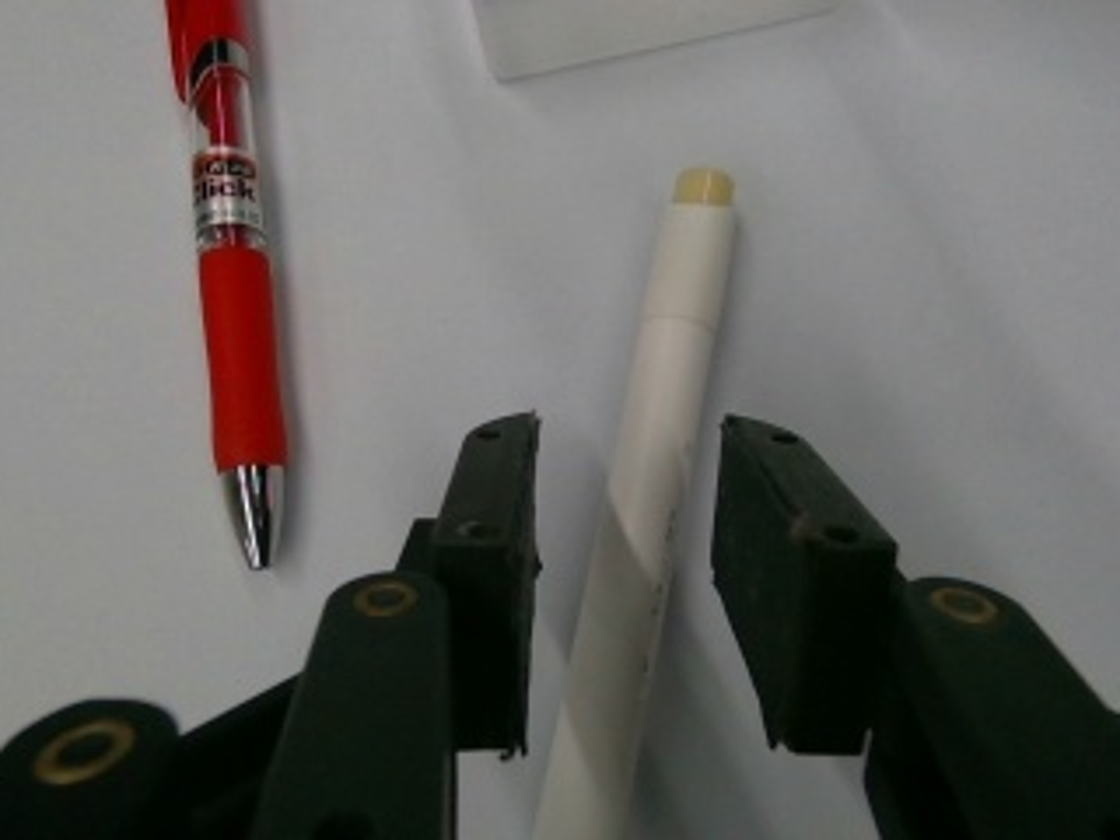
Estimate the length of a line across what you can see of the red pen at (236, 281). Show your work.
True span ≈ 1.1 cm
Endpoints: (202, 286), (271, 278)
Span in pixels = √((271 − 202)² + (286 − 278)²) = 69 px
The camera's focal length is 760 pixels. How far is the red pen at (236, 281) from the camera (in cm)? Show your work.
Depth = focal length × true span / span in pixels = 760 × 1.1 / 69 = 12.1 cm
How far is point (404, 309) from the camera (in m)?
0.136
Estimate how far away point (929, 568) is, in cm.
12.1
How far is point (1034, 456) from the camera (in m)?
0.124
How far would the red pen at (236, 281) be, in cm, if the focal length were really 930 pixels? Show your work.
Depth = focal length × true span / span in pixels = 930 × 1.1 / 69 = 14.8 cm
